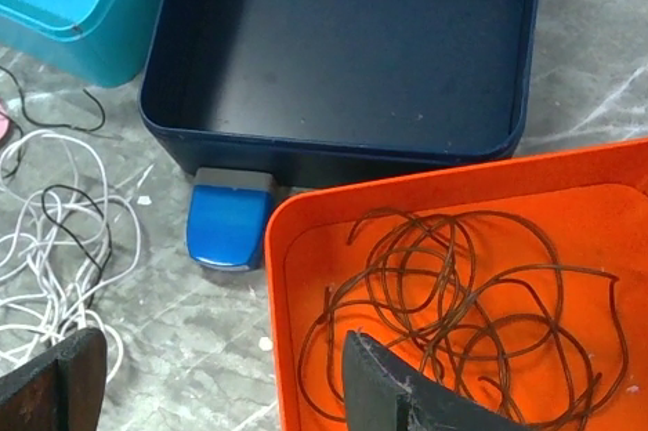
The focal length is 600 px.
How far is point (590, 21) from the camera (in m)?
0.314
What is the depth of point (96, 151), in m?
0.369
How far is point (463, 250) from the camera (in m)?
0.299
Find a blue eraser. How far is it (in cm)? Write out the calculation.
Pixel: (232, 200)
Edge pixels: (220, 268), (238, 170)
Size in the image = sqrt((238 - 220)**2 + (268 - 170)**2) = 100 px
Physical size ~ 5.3 cm
Distance = focal length * physical size / size in the image = 600 * 5.3 / 100 = 31.8 cm
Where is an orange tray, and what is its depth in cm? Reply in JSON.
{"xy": [627, 200], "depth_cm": 28.8}
